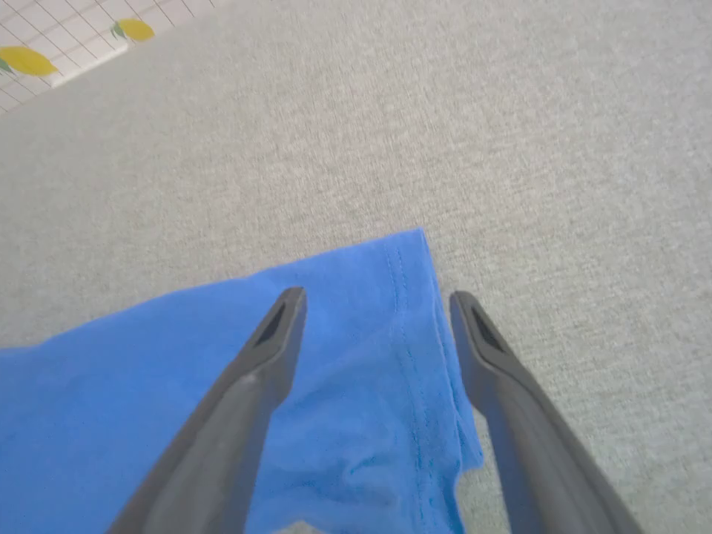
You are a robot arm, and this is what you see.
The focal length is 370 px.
Input: At which pixel can you see a blue hem, and how far away, in millimetres?
Output: <409, 327>, 148mm
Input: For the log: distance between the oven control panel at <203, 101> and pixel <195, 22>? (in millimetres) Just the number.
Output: No oven control panel in this image.
Input: Tell me the distance from the viewpoint to pixel <587, 29>. (in millimetres) Just the number.
Output: 197
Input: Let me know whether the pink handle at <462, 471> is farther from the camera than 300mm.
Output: Not in the image.
